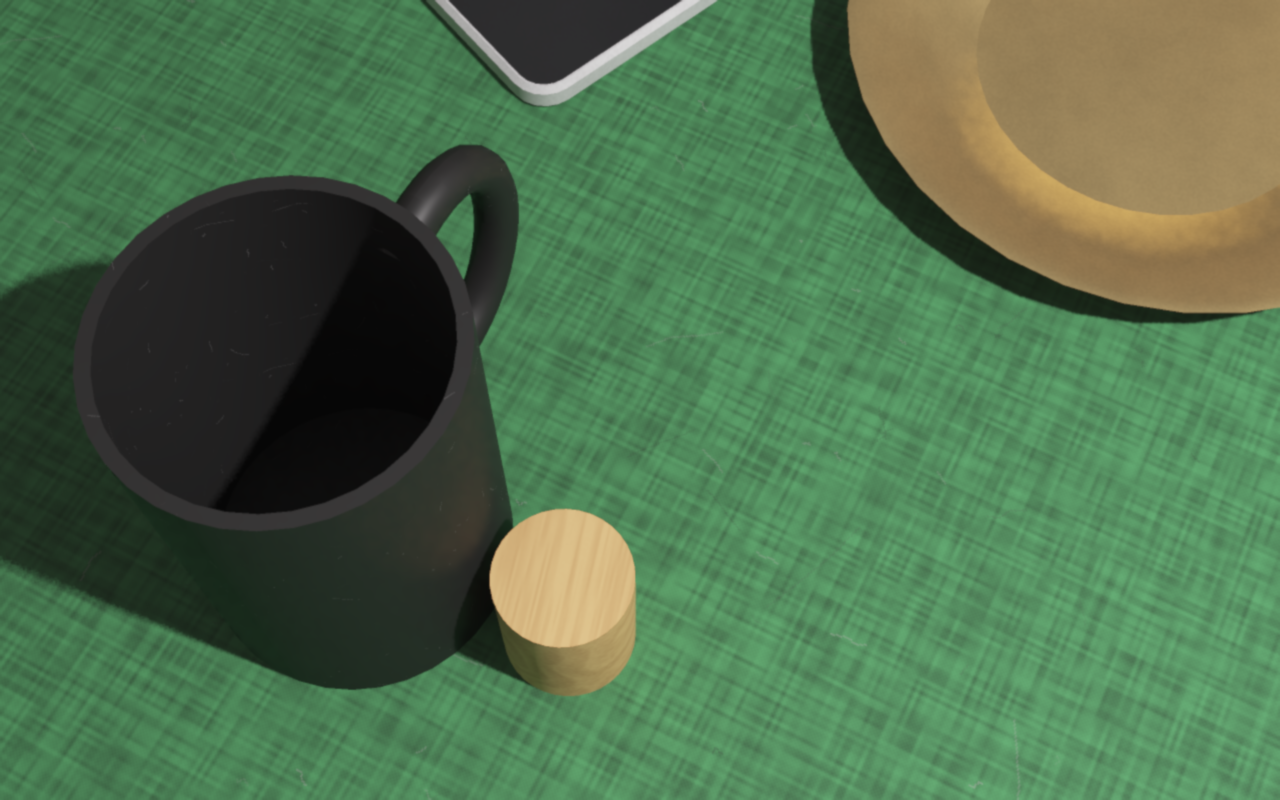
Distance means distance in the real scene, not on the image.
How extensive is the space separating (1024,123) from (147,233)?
0.230 metres

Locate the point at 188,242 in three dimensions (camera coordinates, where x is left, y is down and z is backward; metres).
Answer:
(0.084, -0.029, -0.301)

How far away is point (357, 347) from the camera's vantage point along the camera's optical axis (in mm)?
355

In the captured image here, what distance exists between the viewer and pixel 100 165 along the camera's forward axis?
41.8cm

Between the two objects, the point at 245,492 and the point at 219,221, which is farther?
the point at 245,492

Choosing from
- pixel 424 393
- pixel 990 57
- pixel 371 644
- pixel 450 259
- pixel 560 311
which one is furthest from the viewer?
pixel 990 57

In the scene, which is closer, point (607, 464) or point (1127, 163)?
point (607, 464)

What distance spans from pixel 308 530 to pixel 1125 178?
0.240m

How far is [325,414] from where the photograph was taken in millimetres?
383

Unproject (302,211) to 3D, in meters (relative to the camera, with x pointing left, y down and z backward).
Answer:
(0.063, -0.035, -0.305)

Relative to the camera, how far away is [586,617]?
1.074ft

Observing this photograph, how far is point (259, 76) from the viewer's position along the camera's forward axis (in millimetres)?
430

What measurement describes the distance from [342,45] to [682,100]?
93 mm

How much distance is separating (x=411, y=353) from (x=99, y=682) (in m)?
0.102

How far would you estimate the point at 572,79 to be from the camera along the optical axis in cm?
42.1

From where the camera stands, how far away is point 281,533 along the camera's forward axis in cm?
27.1

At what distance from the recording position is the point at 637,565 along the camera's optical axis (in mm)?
371
